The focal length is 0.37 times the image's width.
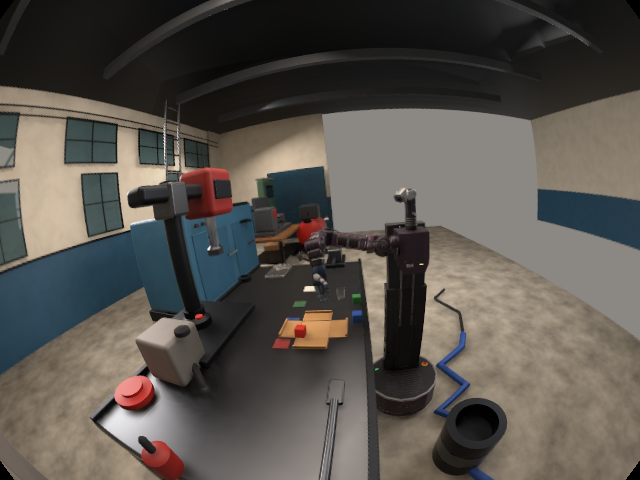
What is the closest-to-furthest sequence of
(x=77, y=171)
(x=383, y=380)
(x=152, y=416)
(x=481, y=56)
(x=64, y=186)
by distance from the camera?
1. (x=152, y=416)
2. (x=383, y=380)
3. (x=64, y=186)
4. (x=77, y=171)
5. (x=481, y=56)

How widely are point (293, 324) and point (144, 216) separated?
213.79 inches

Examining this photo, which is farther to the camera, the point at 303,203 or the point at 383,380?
the point at 303,203

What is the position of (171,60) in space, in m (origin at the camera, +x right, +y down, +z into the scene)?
(-2.616, -3.162, 2.667)

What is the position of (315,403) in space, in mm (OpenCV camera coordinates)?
(-15, 563, 671)

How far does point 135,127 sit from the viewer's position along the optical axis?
4009mm

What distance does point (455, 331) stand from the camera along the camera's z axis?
2.111 metres

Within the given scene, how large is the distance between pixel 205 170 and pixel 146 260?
2365mm

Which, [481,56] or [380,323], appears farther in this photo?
[481,56]

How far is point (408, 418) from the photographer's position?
1235 mm

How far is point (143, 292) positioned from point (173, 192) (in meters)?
4.629

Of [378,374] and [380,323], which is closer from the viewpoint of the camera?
[378,374]

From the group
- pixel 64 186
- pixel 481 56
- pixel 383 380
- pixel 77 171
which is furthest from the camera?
pixel 481 56

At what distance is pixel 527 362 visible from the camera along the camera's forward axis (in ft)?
4.323

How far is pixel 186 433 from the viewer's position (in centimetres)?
49.8

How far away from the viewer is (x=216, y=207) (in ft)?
4.194

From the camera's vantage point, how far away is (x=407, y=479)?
765 millimetres

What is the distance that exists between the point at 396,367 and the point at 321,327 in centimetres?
81.6

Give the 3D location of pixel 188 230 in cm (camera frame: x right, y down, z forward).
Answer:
(-157.8, -11.4, 250.7)

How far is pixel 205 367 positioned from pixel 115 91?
5459 millimetres

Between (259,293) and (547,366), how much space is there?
264.3 cm

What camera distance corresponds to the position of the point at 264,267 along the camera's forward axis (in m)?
2.317

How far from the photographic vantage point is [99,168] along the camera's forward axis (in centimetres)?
314.3
